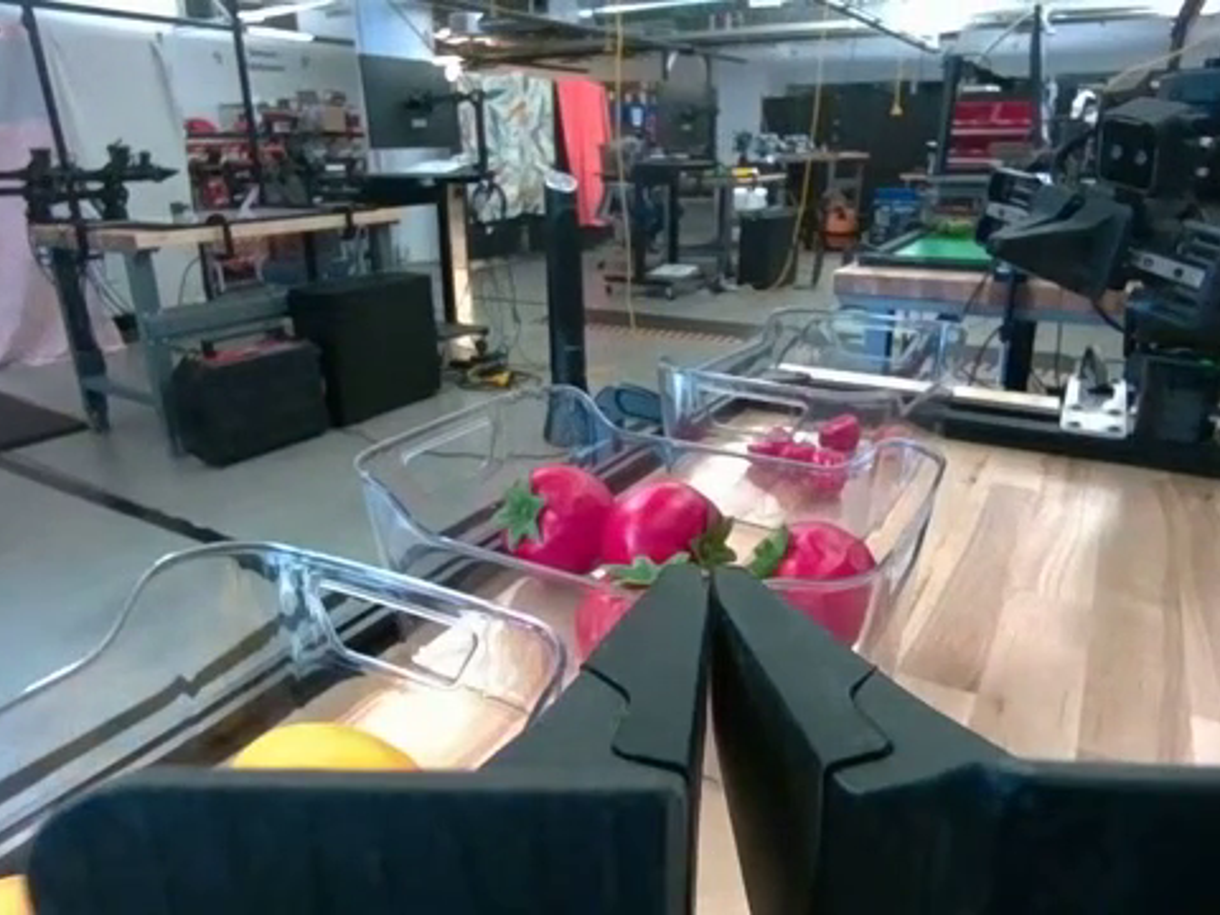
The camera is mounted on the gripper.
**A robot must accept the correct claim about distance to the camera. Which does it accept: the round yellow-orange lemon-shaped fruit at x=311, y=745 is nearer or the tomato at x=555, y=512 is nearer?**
the round yellow-orange lemon-shaped fruit is nearer

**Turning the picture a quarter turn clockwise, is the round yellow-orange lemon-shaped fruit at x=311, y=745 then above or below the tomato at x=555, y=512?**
above

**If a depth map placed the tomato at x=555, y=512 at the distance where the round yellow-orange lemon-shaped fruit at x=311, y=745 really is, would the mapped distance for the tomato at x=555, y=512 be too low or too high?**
too low

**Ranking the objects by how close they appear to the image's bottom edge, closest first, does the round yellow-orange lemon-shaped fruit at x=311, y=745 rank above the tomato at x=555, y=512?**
yes

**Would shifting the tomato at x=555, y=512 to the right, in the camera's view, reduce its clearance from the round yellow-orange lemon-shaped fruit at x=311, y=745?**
no

